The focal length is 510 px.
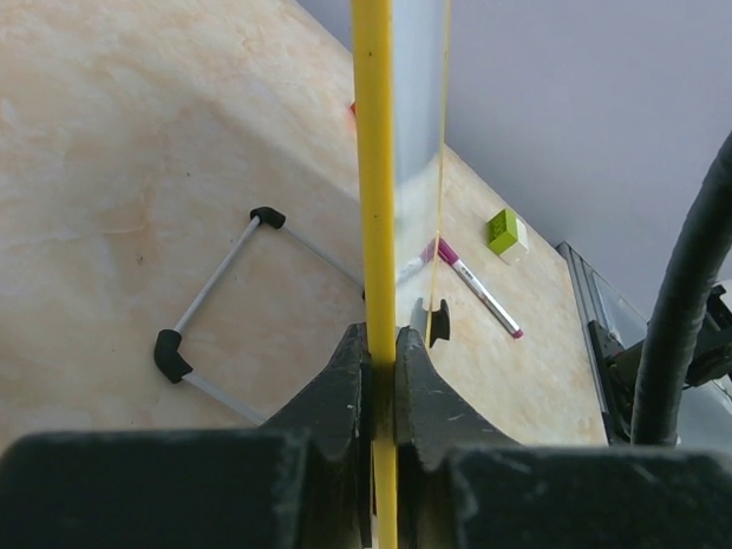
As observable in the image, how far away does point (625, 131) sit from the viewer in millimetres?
762

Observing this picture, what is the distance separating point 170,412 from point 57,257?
0.089m

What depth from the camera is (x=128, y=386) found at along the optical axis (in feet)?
0.736

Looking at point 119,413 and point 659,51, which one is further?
point 659,51

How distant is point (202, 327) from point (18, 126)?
142mm

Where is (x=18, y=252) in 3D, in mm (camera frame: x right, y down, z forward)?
(-153, -10, 228)

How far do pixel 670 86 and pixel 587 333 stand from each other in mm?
380

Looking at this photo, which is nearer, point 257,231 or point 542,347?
point 257,231

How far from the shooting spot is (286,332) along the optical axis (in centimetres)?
30.7

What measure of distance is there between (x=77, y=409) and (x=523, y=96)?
739 millimetres

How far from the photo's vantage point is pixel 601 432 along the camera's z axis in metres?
0.516

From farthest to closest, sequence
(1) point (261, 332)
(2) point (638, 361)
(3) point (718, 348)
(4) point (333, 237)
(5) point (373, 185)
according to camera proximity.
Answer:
(2) point (638, 361) → (3) point (718, 348) → (4) point (333, 237) → (1) point (261, 332) → (5) point (373, 185)

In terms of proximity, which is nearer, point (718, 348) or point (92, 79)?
point (92, 79)

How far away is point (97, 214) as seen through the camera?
269mm

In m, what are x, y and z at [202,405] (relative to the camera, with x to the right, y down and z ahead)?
(-0.077, 0.062, 0.242)

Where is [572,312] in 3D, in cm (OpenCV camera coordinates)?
(28.0, 5.1, 68.3)

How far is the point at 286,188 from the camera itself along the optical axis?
0.402m

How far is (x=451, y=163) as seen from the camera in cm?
72.1

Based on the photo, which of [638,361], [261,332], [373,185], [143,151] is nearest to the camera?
[373,185]

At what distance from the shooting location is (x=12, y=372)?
0.198 m

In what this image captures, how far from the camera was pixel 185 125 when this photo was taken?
36.4 cm

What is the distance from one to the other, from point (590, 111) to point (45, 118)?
71.9cm

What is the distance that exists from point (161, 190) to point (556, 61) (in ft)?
2.090
